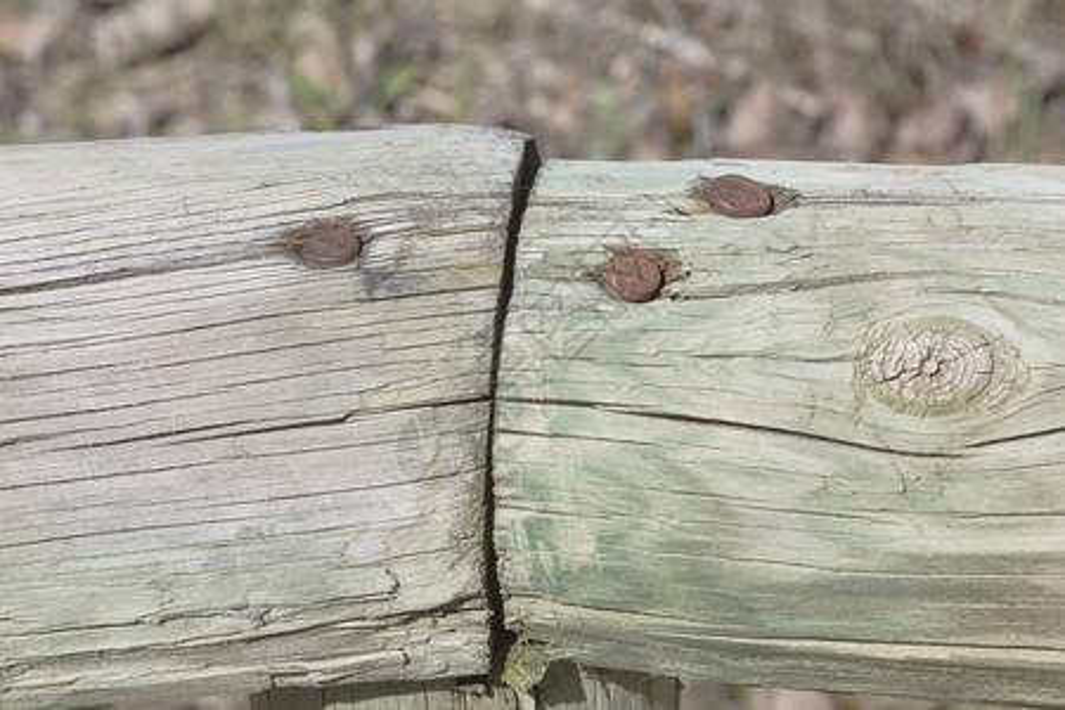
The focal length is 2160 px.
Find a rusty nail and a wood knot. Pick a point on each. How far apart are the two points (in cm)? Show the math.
Rusty nail: at (739, 197), depth: about 38.7 cm
Wood knot: at (940, 368), depth: about 36.3 cm
Offset across the image: about 4.4 cm
Depth offset = 38.7 - 36.3 = 2.4 cm
Distance = sqrt(offset across the image^2 + depth offset^2) = sqrt(4.4^2 + 2.4^2) = 5.0 cm
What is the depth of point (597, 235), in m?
0.38
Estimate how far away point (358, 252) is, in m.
0.38
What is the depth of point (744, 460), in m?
0.36
